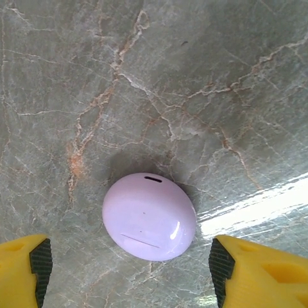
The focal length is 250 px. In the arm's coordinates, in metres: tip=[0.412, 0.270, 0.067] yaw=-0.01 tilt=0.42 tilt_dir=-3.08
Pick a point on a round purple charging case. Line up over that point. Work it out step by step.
Round purple charging case: at (148, 216)
Where the gripper would land: (153, 205)
Error right in the picture ≈ -0.001 m
Error up in the picture ≈ -0.007 m
Picture right, in the arm's axes = (cos(yaw), sin(yaw)) = (cos(-0.01), sin(-0.01)) = (1.000, -0.010)
Picture up, in the arm's axes = (-sin(yaw), cos(yaw)) = (0.010, 1.000)
Move = error right · picture right + error up · picture up = -0.001 · (1.000, -0.010) + (-0.007) · (0.010, 1.000) = (-0.001, -0.007) m
New position = tip + move = (0.412, 0.270) + (-0.001, -0.007) = (0.411, 0.263) m
Length of the move = √((-0.001)² + (-0.007)²) = 0.007 m
Lined up to begin with (within 0.02 m)? 0.007 < 0.02, so yes
